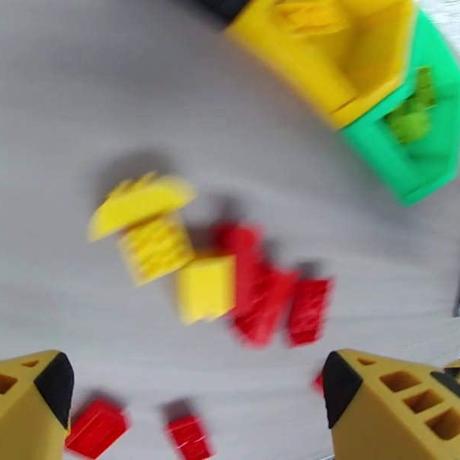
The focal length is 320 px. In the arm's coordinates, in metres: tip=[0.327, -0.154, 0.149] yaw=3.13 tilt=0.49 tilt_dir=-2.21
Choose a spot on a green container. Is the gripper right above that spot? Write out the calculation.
Green container: at (414, 168)
Going straight down, the gripper lands at: (129, 274)
Gap right in the image ≈ 0.278 m
Gap up in the image ≈ 0.092 m
Image right, in the arm's axes = (cos(yaw), sin(yaw)) = (cos(3.13), sin(3.13)) = (-1.000, 0.012)
Image up, in the arm's axes = (-sin(yaw), cos(yaw)) = (-0.012, -1.000)
Move = gap right * image right + gap up * image up = 0.278 * (-1.000, 0.012) + 0.092 * (-0.012, -1.000) = (-0.279, -0.089) m
Target = tip + move = (0.327, -0.154) + (-0.279, -0.089) = (0.048, -0.243) m
Length of the move = sqrt((-0.279)^2 + (-0.089)^2) = 0.293 m
Lined up (within 0.02 m)? 0.293 >= 0.02, so no
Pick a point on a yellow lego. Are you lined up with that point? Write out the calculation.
Yellow lego: at (206, 281)
Going straight down, the gripper lands at: (129, 274)
Gap right in the image ≈ 0.045 m
Gap up in the image ≈ 0.000 m
Image right, in the arm's axes = (cos(yaw), sin(yaw)) = (cos(3.13), sin(3.13)) = (-1.000, 0.012)
Image up, in the arm's axes = (-sin(yaw), cos(yaw)) = (-0.012, -1.000)
Move = gap right * image right + gap up * image up = 0.045 * (-1.000, 0.012) + 0.000 * (-0.012, -1.000) = (-0.045, 0.001) m
Target = tip + move = (0.327, -0.154) + (-0.045, 0.001) = (0.282, -0.153) m
Length of the move = sqrt((-0.045)^2 + 0.001^2) = 0.045 m
Lined up (within 0.02 m)? 0.045 >= 0.02, so no
